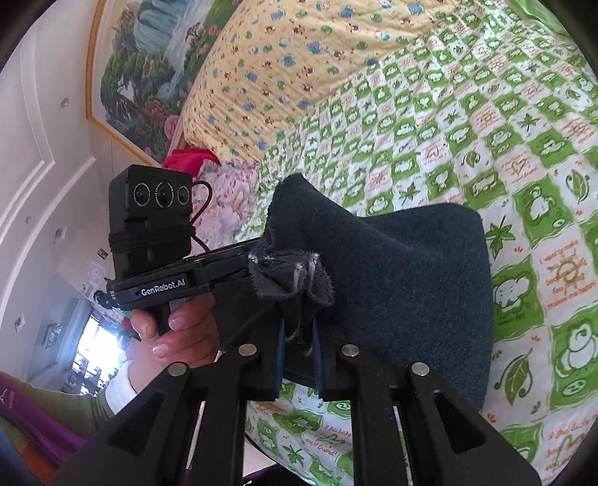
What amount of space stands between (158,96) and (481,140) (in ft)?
4.48

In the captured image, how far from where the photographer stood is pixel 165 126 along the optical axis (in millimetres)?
1051

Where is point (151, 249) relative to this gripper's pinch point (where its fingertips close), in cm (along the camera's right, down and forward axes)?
(-11.3, -3.4, 2.3)

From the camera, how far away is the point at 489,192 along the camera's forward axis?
0.419ft

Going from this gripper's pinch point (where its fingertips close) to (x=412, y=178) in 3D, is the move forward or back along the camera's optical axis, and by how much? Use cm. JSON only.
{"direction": "forward", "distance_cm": 9.7}

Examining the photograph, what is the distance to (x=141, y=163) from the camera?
137.8cm

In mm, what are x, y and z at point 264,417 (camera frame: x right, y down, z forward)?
(-32, 171, 181)

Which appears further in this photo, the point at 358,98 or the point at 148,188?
the point at 358,98

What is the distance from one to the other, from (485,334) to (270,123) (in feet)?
2.33

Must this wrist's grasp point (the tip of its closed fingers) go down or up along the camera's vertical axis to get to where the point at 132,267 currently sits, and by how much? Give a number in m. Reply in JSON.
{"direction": "up", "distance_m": 0.021}

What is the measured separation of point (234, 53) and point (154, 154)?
114.8 cm

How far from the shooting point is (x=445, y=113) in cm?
21.9

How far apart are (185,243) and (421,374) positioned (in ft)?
0.65

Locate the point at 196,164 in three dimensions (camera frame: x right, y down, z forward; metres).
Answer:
(-0.361, -0.294, 0.735)

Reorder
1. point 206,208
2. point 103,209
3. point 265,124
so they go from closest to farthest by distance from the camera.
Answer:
1. point 265,124
2. point 206,208
3. point 103,209

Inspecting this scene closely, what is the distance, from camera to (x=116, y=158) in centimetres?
150.5

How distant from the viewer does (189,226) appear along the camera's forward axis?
196 mm

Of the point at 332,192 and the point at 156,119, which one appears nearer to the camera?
the point at 332,192

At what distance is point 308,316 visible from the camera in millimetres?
108

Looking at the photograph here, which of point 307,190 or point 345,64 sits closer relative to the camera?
point 307,190

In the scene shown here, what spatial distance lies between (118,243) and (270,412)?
0.628ft

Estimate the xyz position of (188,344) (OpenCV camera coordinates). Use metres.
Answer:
(-0.087, 0.079, 0.159)

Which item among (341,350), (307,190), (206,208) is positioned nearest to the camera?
(341,350)

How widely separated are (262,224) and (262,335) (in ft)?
1.47

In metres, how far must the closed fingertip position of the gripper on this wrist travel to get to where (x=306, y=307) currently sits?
0.02

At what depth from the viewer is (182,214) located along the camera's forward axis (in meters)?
0.19

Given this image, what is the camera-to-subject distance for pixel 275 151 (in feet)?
2.20
